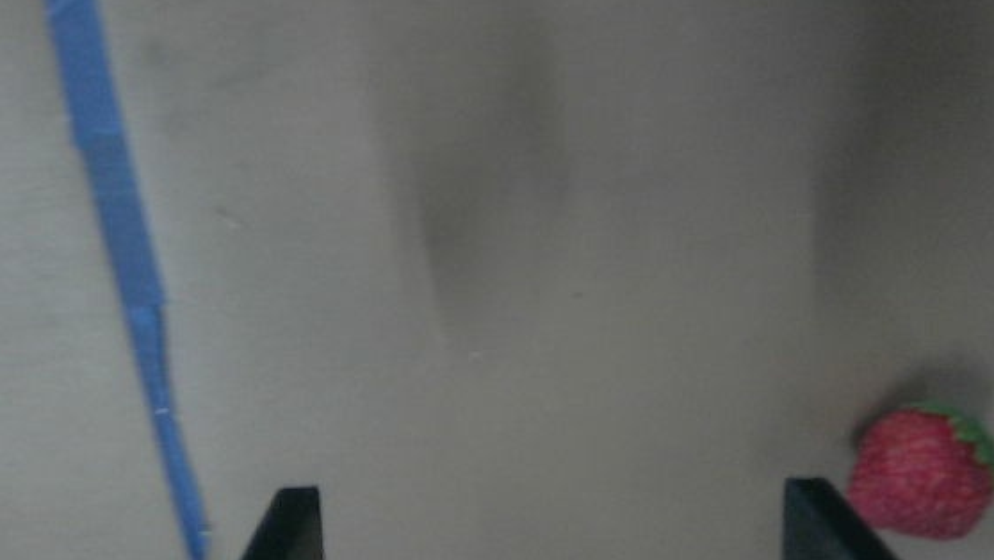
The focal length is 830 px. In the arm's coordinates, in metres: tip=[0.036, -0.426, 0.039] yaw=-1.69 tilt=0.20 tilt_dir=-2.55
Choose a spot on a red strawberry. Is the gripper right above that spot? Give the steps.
Red strawberry: pixel (928, 475)
Where the gripper would land: (510, 394)
Error right in the image: about 0.099 m
Error up in the image: about -0.019 m
Image right, in the arm's axes = (cos(yaw), sin(yaw)) = (cos(-1.69), sin(-1.69)) = (-0.119, -0.993)
Image up, in the arm's axes = (-sin(yaw), cos(yaw)) = (0.993, -0.119)
Move = error right * image right + error up * image up = 0.099 * (-0.119, -0.993) + (-0.019) * (0.993, -0.119) = (-0.031, -0.096) m
New position = tip + move = (0.036, -0.426) + (-0.031, -0.096) = (0.005, -0.522) m
Distance to move = sqrt((-0.031)^2 + (-0.096)^2) = 0.101 m
Lined up (within 0.02 m)? 0.101 >= 0.02, so no
